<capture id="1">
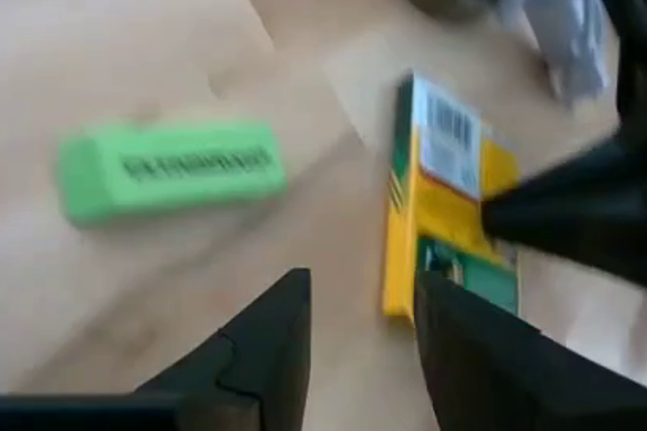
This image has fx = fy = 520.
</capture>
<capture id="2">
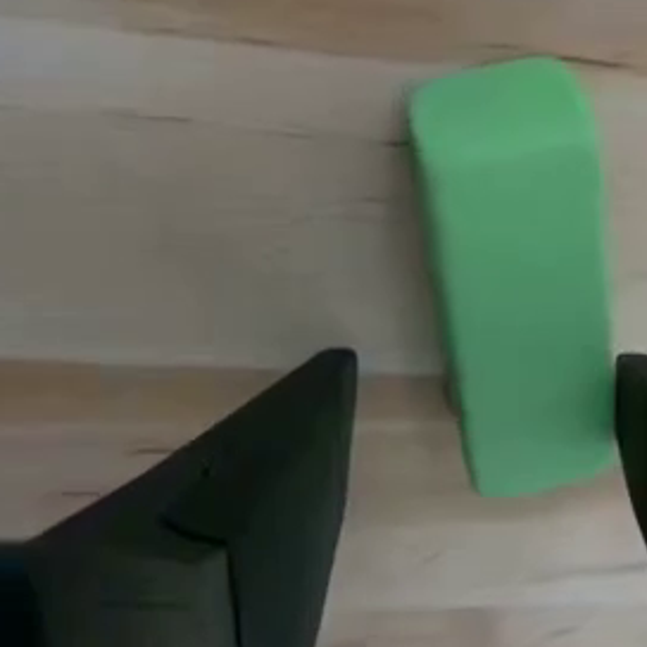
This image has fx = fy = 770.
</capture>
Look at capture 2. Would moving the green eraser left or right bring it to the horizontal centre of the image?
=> left
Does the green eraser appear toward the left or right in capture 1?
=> left
